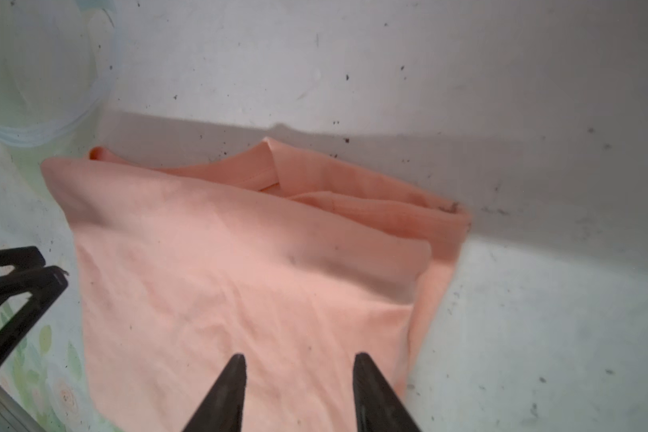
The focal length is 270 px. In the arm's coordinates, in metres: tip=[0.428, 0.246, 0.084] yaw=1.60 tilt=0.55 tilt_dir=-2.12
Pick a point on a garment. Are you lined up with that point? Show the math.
Garment: at (278, 255)
Spot straight below the gripper: (332, 314)
Gap right in the picture ≈ -0.023 m
Gap up in the picture ≈ 0.027 m
Picture right, in the arm's axes = (cos(yaw), sin(yaw)) = (cos(1.60), sin(1.60)) = (-0.029, 1.000)
Picture up, in the arm's axes = (-sin(yaw), cos(yaw)) = (-1.000, -0.029)
Move = gap right × picture right + gap up × picture up = -0.023 × (-0.029, 1.000) + 0.027 × (-1.000, -0.029) = (-0.026, -0.024) m
Target = tip + move = (0.428, 0.246) + (-0.026, -0.024) = (0.402, 0.222) m
Distance to move = √((-0.026)² + (-0.024)²) = 0.035 m
Lined up (within 0.02 m)? 0.035 ≥ 0.02, so no
